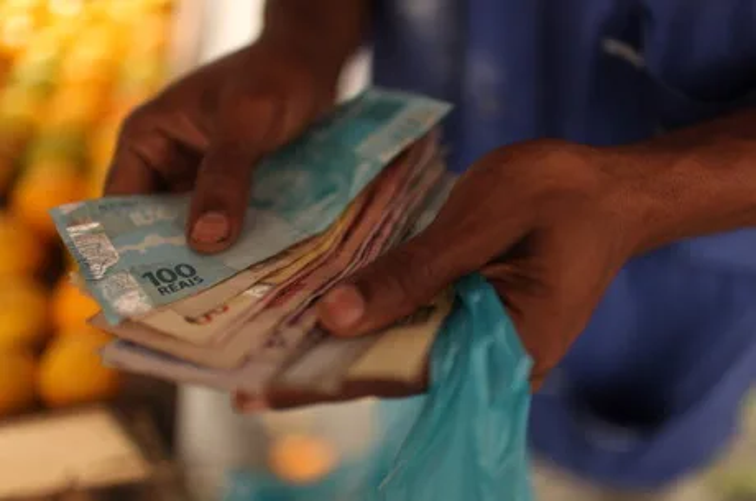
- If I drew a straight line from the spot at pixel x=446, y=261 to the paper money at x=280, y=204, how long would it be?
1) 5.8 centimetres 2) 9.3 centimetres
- 2) 9.3 centimetres
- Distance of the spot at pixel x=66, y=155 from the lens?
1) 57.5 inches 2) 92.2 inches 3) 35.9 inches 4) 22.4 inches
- 4) 22.4 inches
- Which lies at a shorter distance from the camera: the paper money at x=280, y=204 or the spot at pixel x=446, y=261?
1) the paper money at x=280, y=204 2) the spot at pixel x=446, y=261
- 2) the spot at pixel x=446, y=261
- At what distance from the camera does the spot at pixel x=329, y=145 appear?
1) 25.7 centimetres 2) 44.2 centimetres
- 2) 44.2 centimetres
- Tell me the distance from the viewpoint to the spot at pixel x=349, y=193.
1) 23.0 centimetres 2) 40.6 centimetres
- 2) 40.6 centimetres
